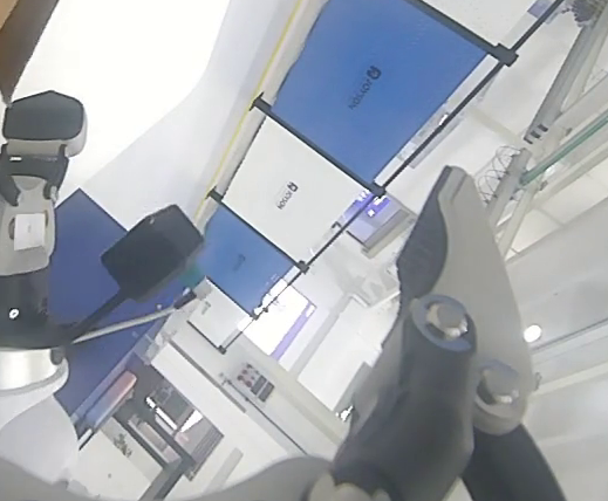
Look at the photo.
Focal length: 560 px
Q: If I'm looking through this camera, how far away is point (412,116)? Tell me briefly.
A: 12.4 ft.
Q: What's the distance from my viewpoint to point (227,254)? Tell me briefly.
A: Maybe 19.5 ft.
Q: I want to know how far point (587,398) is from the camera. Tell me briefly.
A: Maybe 19.9 ft.
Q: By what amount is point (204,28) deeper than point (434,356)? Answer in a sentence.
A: Point (204,28) sits 1.9 ft further back.
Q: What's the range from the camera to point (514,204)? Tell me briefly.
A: Close to 22.3 ft.
